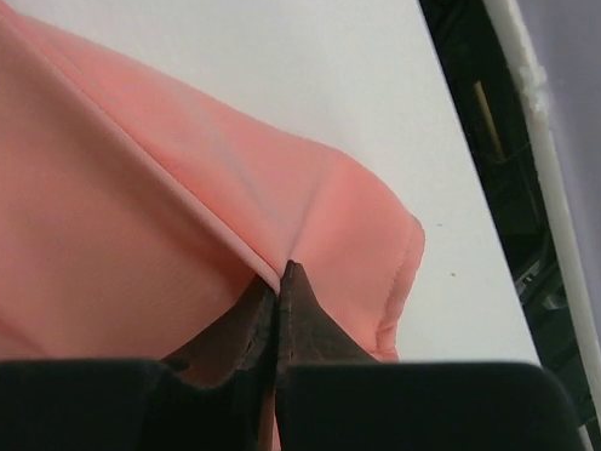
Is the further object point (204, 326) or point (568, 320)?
point (568, 320)

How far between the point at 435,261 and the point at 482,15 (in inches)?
5.62

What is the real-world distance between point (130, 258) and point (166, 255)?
11 millimetres

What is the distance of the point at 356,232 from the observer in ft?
0.604

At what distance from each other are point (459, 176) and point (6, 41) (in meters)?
0.183

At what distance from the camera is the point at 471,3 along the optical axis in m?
0.254

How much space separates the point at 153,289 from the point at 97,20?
79mm

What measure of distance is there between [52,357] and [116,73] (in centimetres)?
8.2

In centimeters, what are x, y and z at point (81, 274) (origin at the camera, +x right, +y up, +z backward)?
(-6.2, -1.4, -13.5)

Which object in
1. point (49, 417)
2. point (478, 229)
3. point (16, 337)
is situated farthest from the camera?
point (478, 229)

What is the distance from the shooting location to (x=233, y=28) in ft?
0.514

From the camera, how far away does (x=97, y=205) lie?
136mm

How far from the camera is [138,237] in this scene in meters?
0.141

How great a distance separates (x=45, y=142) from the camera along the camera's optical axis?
129mm

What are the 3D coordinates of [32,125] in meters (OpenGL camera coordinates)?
(-0.073, 0.027, -0.127)

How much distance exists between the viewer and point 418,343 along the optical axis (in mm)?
207

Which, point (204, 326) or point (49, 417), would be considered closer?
point (49, 417)

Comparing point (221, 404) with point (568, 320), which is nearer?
point (221, 404)

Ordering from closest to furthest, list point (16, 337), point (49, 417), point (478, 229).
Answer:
point (49, 417) < point (16, 337) < point (478, 229)

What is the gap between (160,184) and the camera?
140mm

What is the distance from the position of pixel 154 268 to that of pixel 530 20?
0.231 metres

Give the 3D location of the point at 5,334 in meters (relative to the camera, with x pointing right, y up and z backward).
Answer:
(-0.078, -0.029, -0.125)

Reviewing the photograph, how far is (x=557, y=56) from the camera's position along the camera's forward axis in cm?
24.7
